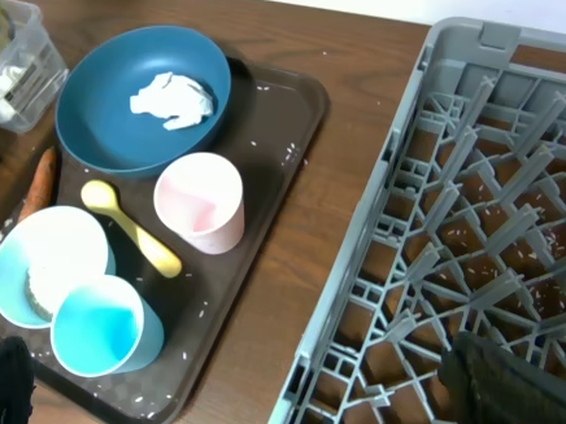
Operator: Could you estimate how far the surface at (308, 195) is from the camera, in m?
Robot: 0.440 m
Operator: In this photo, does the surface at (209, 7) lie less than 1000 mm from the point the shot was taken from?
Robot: yes
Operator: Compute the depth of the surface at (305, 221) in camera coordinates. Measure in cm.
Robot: 42.8 cm
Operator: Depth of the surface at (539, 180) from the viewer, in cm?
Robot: 40.7 cm
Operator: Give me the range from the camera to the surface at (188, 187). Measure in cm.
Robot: 37.7 cm
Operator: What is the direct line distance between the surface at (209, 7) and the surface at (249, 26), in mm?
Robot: 74 mm
